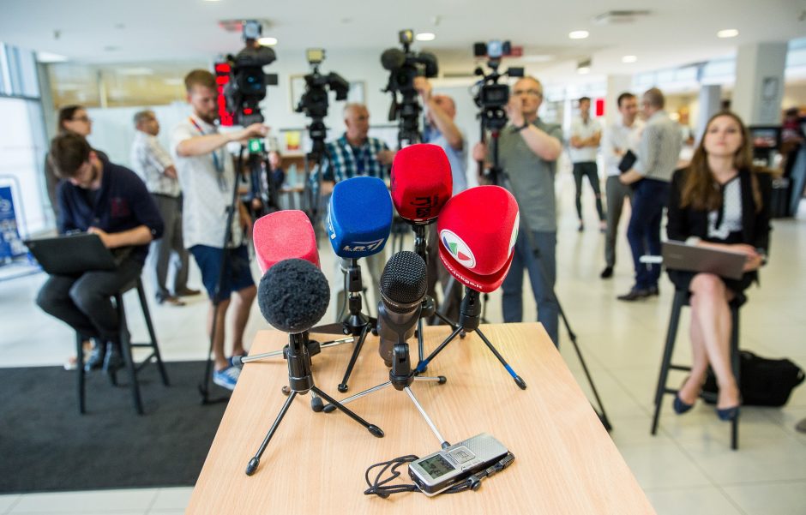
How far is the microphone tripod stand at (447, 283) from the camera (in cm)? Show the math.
Edge pixels: (435, 221), (435, 324)
Real span parallel to the image plane ≈ 22.8 cm
Span in pixels = 324 − 221 = 103 px
Focal length ≈ 540 px
Distance = focal length × real span ÷ span in pixels = 540 × 22.8 ÷ 103 = 119.5 cm
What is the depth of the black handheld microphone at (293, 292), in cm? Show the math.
Edge pixels: (293, 258), (293, 333)
Real span parallel to the image plane ≈ 11.9 cm
Span in pixels = 333 − 258 = 75 px
Distance = focal length × real span ÷ span in pixels = 540 × 11.9 ÷ 75 = 85.7 cm
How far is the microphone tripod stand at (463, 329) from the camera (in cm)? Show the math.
Edge pixels: (415, 374), (518, 375)
Real span parallel to the image plane ≈ 21.5 cm
Span in pixels = √((518 − 415)² + (375 − 374)²) = 103 px
Distance = focal length × real span ÷ span in pixels = 540 × 21.5 ÷ 103 = 112.7 cm
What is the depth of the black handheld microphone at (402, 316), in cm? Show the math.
Edge pixels: (399, 252), (391, 366)
Real span parallel to the image plane ≈ 19.8 cm
Span in pixels = √((399 − 391)² + (366 − 252)²) = 114 px
Distance = focal length × real span ÷ span in pixels = 540 × 19.8 ÷ 114 = 93.8 cm
